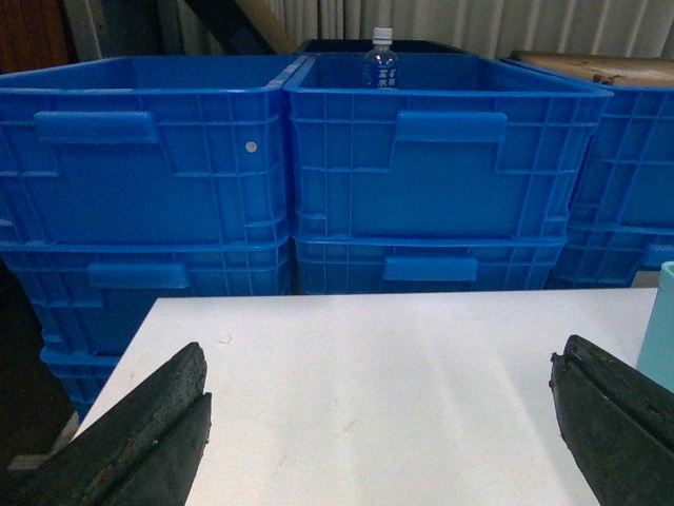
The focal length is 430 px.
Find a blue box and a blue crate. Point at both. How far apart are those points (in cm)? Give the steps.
Blue box: pixel (333, 266), depth ≈ 49.4 cm
Blue crate: pixel (469, 152), depth ≈ 42.8 cm
Offset in the image plane ≈ 18.1 cm
Depth offset = 49.4 - 42.8 = 6.6 cm
Distance = √(offset in the image plane² + depth offset²) = √(18.1² + 6.6²) = 19.3 cm
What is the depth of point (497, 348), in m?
0.407
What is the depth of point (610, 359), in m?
0.085
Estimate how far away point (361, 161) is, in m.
0.433
